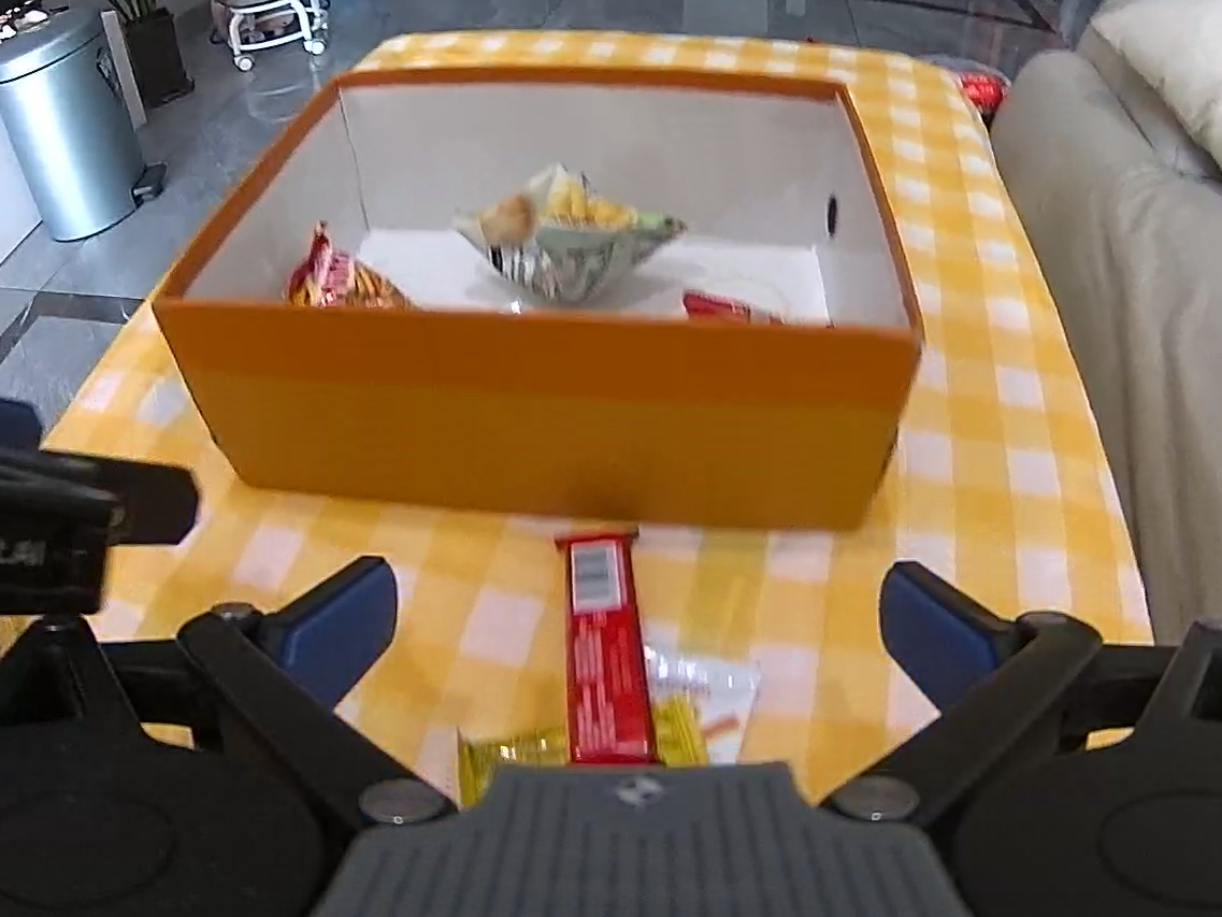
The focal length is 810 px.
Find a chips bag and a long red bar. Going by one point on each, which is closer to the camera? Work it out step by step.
Chips bag: at (569, 240), depth ~ 37.4 cm
Long red bar: at (606, 654), depth ~ 26.9 cm
Comparison: 26.9 < 37.4
Closer to the camera: long red bar
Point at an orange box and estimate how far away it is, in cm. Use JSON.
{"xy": [547, 428], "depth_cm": 30.2}
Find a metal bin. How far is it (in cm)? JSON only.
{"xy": [69, 127], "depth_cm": 110.8}
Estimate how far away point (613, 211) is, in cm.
41.0
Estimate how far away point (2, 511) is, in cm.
10.1
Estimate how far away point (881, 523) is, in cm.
34.0
